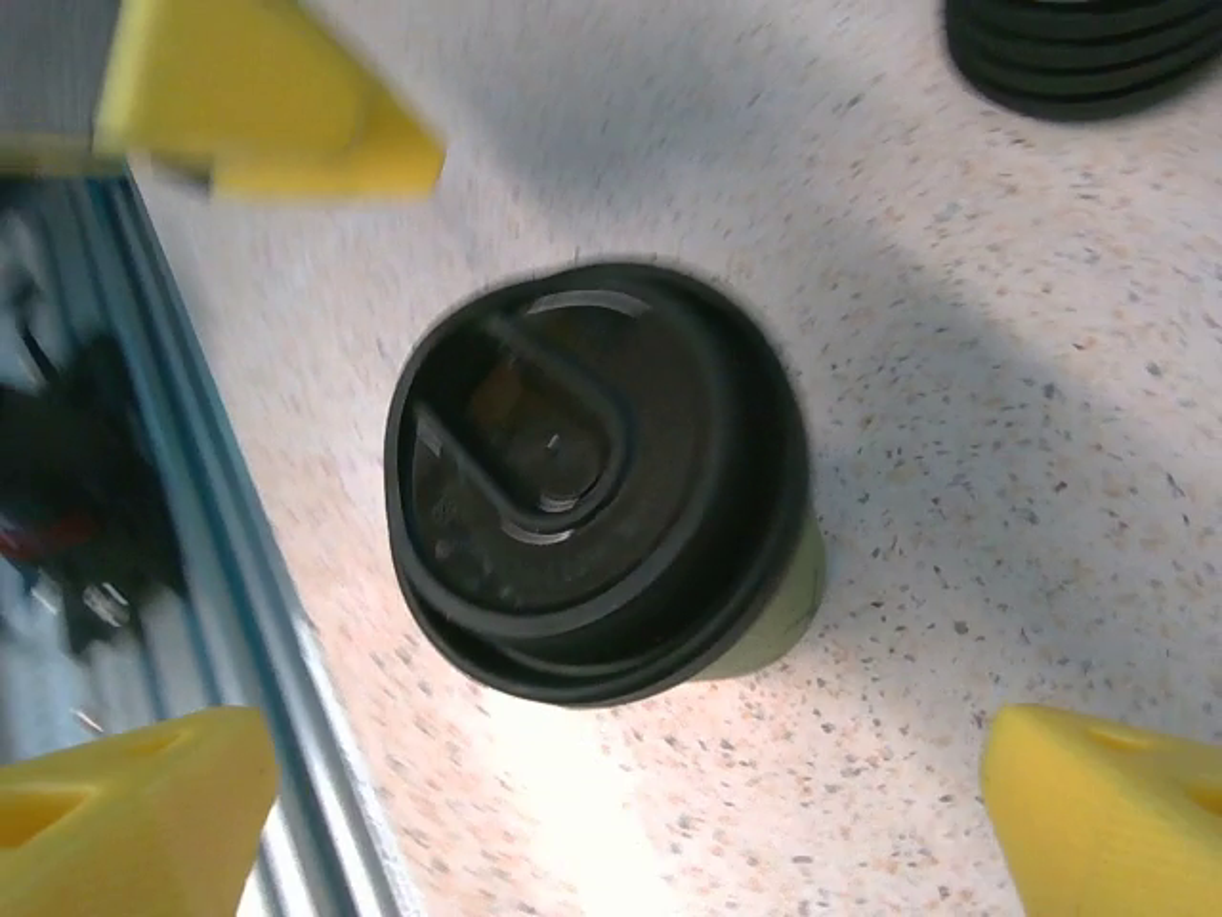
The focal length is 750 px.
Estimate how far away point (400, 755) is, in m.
0.265
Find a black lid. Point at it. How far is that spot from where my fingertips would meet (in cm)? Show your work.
Where the fingertips would meet: pixel (624, 744), depth ≈ 9.3 cm
Black lid: pixel (575, 467), depth ≈ 13.4 cm
Forward = object depth - fingertip depth = 13.4 - 9.3 = 4.1 cm
Right of the fingertips ≈ -0.8 cm
Down from the fingertips ≈ -3.4 cm
Distance = √(forward² + right² + down²) = √(4.1² + (-0.8)² + (-3.4)²) = 5.4 cm
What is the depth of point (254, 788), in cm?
9.1
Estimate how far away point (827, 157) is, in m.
0.275
